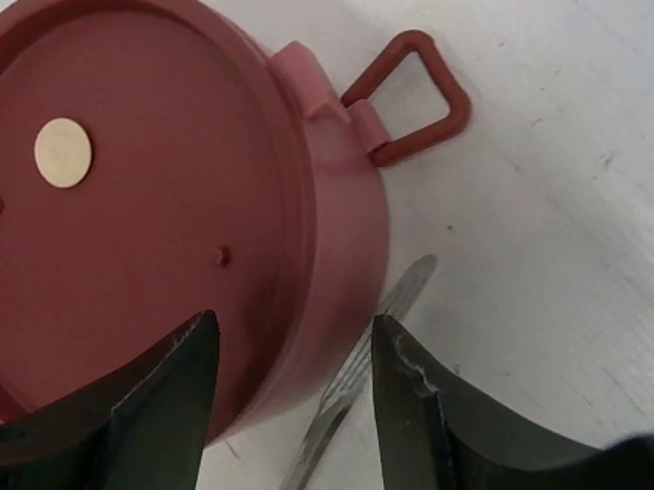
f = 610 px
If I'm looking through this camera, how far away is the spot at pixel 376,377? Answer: Approximately 13.7 centimeters.
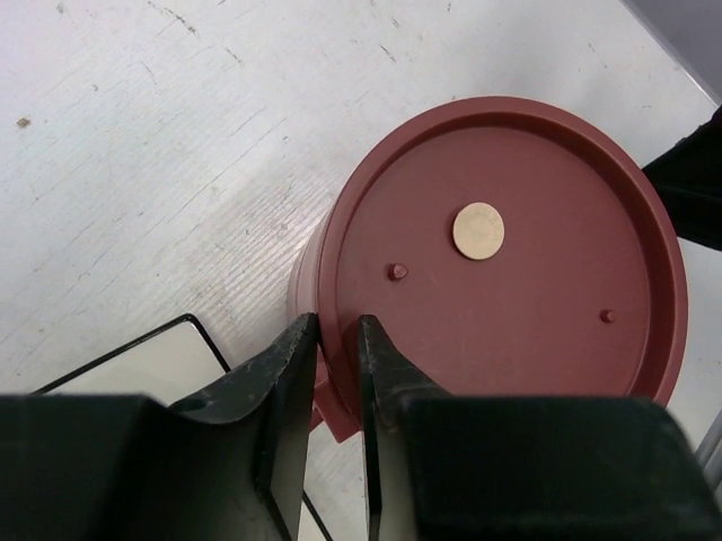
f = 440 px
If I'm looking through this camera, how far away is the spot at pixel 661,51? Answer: Approximately 36.0 centimeters.
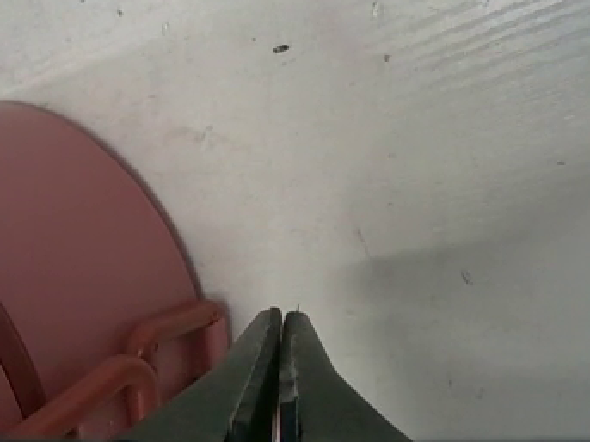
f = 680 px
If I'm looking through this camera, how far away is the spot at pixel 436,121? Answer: Approximately 16.0 centimeters.
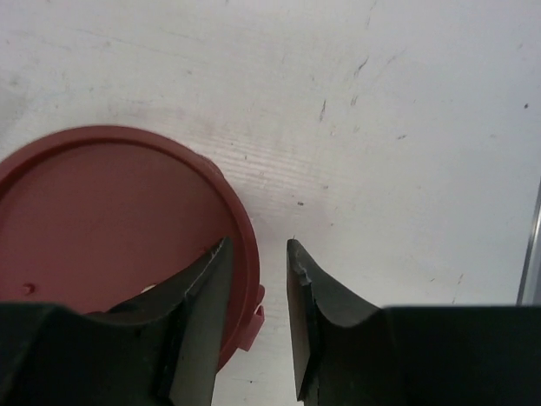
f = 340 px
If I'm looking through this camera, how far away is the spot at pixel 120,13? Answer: Approximately 22.7 centimeters.
